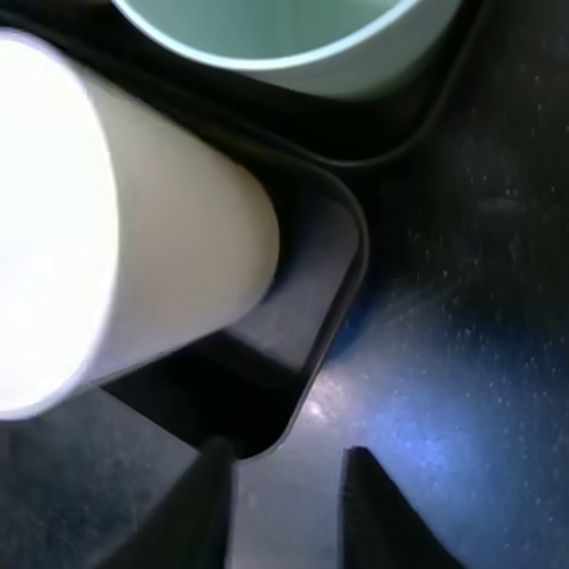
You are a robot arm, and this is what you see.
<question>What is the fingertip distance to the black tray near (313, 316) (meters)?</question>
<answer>0.092 meters.</answer>
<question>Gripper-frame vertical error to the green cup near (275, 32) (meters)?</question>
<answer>0.071 meters up.</answer>
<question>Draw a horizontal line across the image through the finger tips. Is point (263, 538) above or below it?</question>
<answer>Below.</answer>
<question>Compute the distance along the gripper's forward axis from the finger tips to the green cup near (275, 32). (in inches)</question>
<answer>4.8 inches.</answer>
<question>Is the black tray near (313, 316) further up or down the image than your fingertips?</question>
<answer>Up.</answer>
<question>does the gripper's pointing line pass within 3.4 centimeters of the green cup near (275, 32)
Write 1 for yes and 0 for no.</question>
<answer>0</answer>
